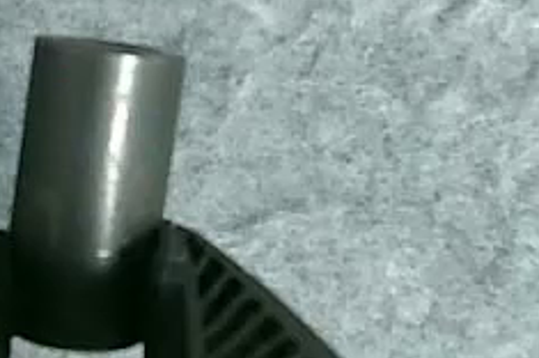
The distance between the lens and the sleeve is 12.3 centimetres.
The sleeve has a width of 1.9 centimetres.
The object referred to as the sleeve is roughly 3.7 centimetres long.
